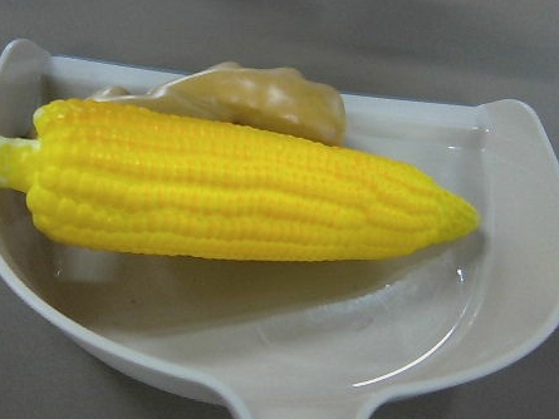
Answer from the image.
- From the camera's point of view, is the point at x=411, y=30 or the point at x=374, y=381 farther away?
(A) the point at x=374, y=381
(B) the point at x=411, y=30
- (B)
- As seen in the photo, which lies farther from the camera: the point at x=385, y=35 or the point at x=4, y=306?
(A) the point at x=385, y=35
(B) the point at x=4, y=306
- (A)
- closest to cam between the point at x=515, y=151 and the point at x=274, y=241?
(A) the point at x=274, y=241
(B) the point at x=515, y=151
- (A)
